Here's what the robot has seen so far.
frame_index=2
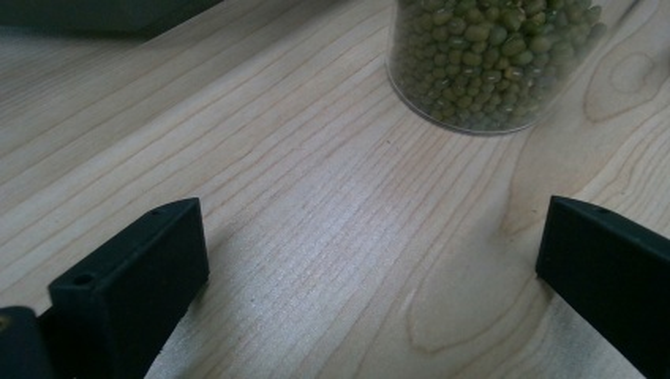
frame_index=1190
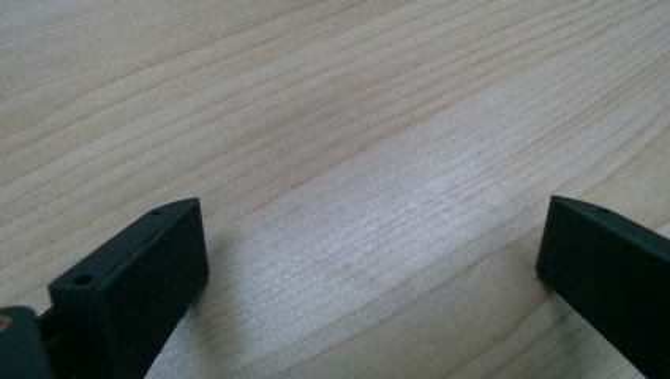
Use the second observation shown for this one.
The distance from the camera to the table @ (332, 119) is 15cm.
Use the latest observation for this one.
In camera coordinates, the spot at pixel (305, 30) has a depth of 18cm.
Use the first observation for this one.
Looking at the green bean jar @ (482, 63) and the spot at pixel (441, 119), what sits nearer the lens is the green bean jar @ (482, 63).
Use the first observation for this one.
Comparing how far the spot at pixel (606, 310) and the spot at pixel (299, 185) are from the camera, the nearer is the spot at pixel (606, 310).
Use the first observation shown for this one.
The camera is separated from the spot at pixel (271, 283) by 9cm.
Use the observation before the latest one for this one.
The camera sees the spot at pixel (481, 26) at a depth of 8cm.
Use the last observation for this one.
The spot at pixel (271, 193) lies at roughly 14cm from the camera.
